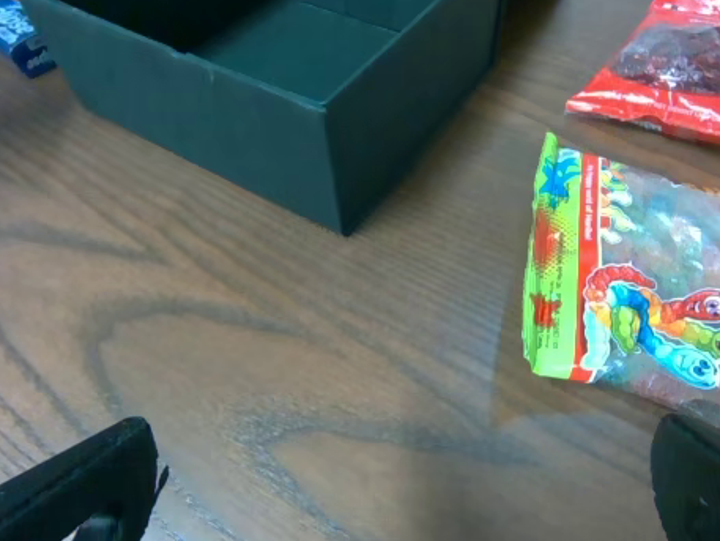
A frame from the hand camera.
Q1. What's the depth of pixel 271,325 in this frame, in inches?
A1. 9.3 in or so.

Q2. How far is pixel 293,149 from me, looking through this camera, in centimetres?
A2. 22.9 cm, roughly.

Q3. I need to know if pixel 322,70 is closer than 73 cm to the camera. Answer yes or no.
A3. Yes.

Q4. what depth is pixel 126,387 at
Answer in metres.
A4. Close to 0.223 m.

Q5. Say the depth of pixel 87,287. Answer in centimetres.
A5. About 25.6 cm.

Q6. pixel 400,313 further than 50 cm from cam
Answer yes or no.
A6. No.

